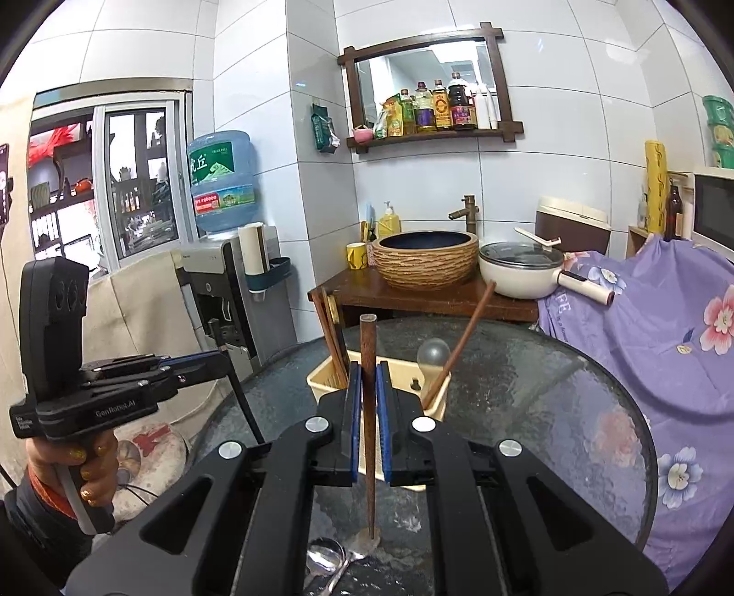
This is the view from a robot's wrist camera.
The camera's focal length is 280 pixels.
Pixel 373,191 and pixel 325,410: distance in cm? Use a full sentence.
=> Going straight from pixel 373,191 to pixel 325,410 covers 129.0 cm.
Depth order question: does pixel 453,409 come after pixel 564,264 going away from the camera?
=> nope
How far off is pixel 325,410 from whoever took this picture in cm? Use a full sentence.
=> The distance from the camera to pixel 325,410 comes out to 8.9 cm.
